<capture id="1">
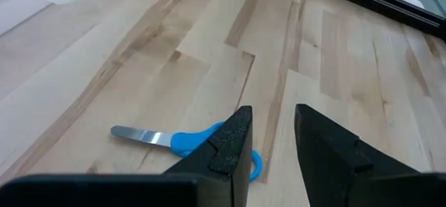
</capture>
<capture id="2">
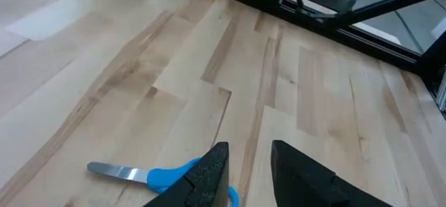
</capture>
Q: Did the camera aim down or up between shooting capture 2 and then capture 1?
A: down
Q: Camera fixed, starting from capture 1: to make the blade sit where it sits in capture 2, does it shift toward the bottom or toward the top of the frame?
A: toward the bottom
